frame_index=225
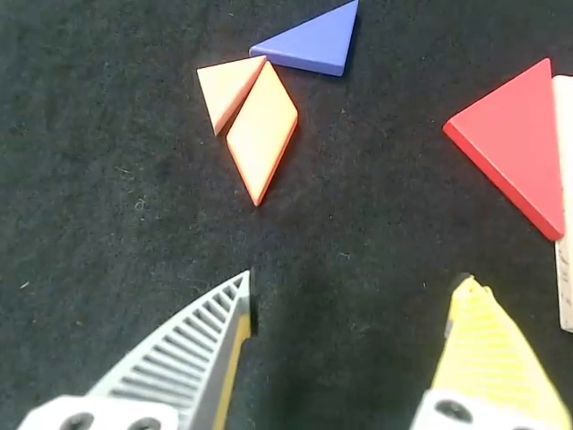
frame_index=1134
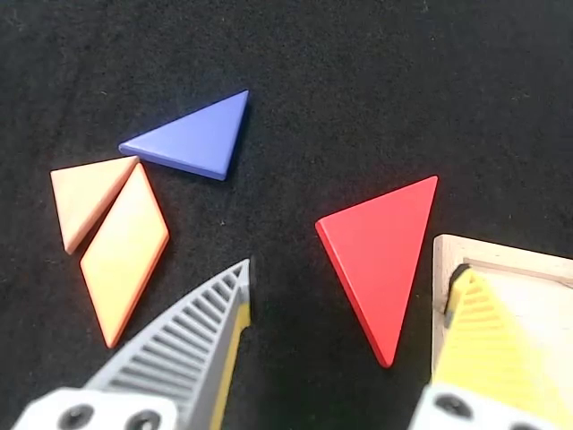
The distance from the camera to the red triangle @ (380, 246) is 18.1 cm.
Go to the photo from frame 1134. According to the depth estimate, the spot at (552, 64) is 26.3 cm from the camera.
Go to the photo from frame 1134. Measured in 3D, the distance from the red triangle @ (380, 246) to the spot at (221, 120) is 9.5 cm.
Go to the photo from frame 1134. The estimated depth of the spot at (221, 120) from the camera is 19.6 cm.
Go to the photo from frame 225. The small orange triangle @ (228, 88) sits 19.4 cm from the camera.
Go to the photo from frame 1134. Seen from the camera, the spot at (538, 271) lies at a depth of 19.6 cm.
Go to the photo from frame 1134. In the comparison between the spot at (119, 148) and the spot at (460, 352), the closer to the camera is the spot at (460, 352).
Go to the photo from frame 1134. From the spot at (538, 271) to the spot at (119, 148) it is 20.5 cm.
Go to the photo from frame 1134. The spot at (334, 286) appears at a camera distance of 18.2 cm.
